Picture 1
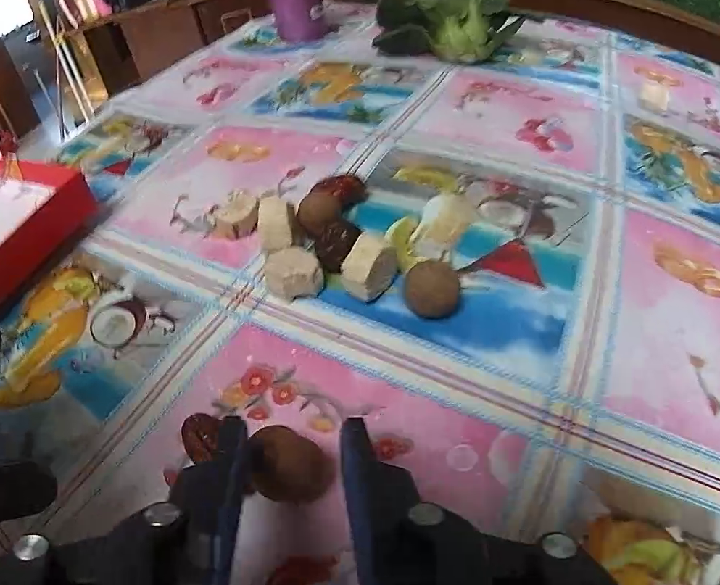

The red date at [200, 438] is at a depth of 14 cm.
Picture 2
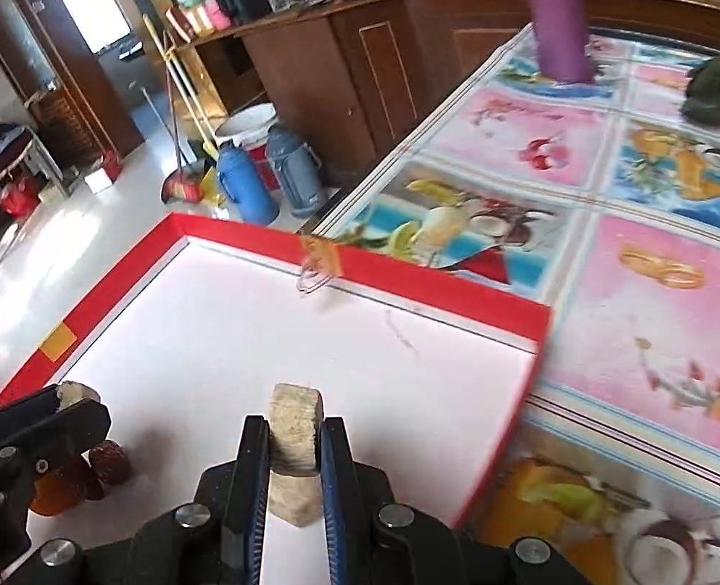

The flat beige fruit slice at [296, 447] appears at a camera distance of 12 cm.
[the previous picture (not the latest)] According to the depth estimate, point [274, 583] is 11 cm from the camera.
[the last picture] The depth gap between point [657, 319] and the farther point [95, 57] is 244 cm.
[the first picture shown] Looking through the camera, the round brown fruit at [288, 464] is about 12 cm away.
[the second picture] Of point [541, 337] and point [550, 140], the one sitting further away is point [550, 140].
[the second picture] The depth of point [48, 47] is 234 cm.
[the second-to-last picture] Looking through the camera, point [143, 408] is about 16 cm away.
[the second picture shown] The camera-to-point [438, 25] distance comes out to 117 cm.
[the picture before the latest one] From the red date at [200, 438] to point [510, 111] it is 29 cm.
